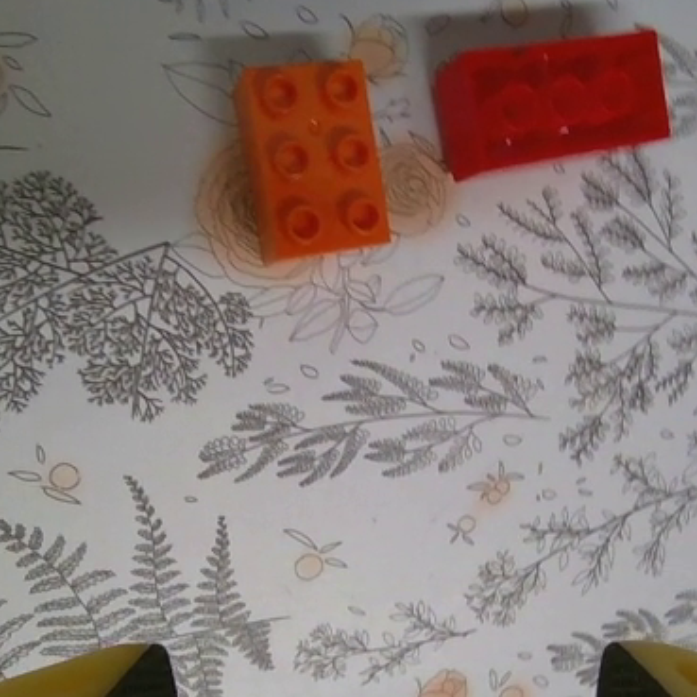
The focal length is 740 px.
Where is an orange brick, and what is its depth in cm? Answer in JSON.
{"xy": [301, 112], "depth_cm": 18.5}
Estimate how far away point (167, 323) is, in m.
0.20
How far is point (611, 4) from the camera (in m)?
0.23
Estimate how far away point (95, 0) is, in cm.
18.5
